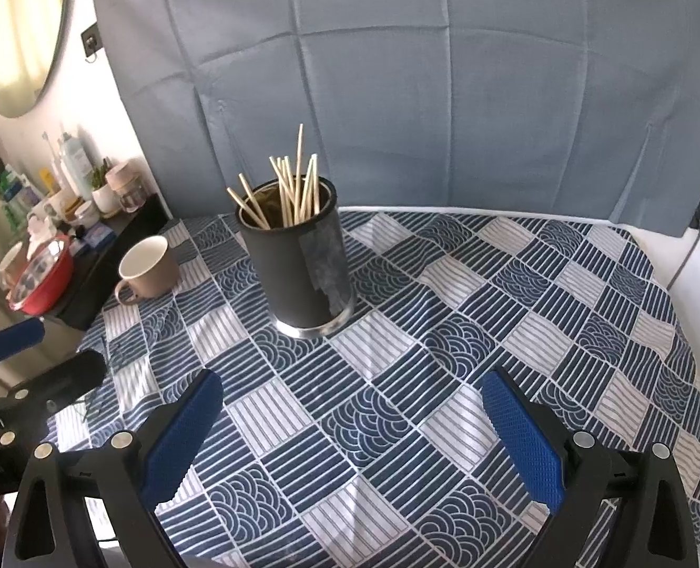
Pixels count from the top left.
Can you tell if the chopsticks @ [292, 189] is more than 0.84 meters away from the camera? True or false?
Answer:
false
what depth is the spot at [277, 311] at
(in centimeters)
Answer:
38.8 centimeters
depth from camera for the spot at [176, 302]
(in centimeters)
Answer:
46.4 centimeters
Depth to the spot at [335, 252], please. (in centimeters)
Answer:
34.3 centimeters
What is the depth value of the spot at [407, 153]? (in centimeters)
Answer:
47.4 centimeters
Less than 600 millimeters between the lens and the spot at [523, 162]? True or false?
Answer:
true
